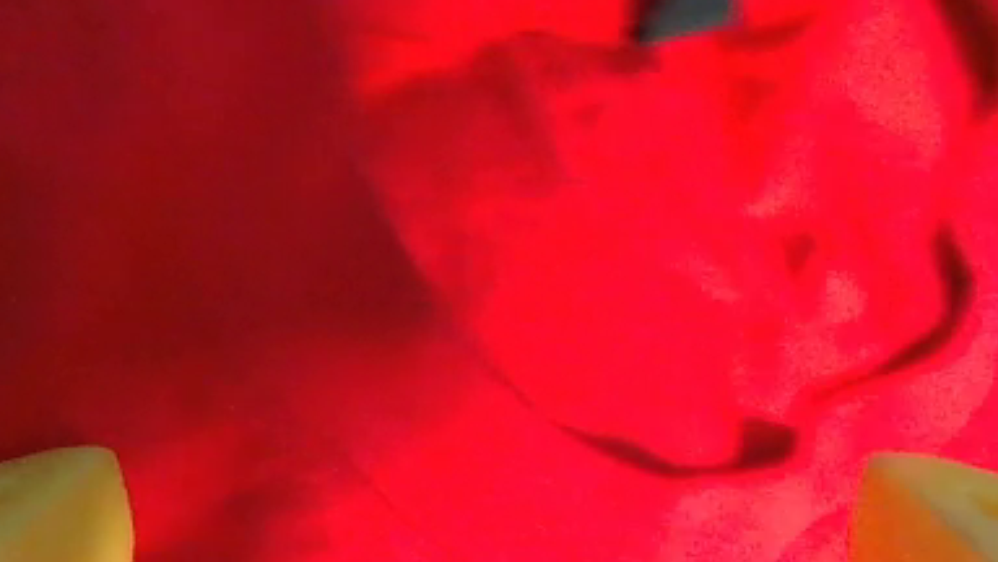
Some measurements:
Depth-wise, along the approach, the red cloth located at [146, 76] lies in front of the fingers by 1.2 inches.
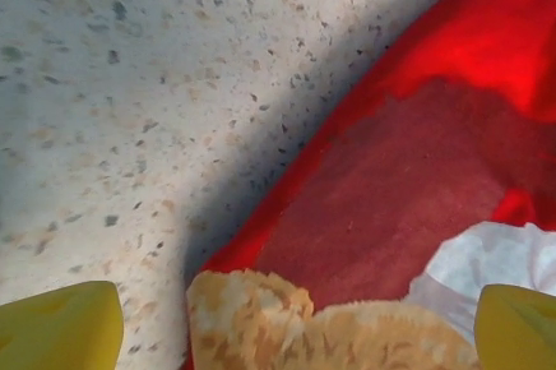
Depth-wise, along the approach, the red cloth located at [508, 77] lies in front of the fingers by 4.2 inches.
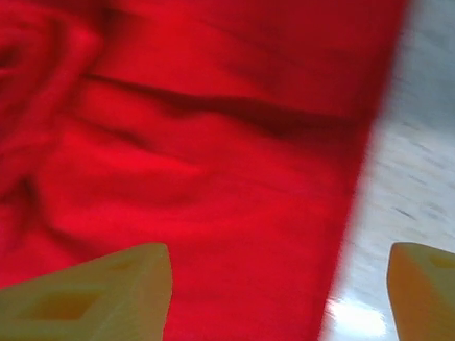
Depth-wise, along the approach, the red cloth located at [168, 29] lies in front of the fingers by 3.8 inches.
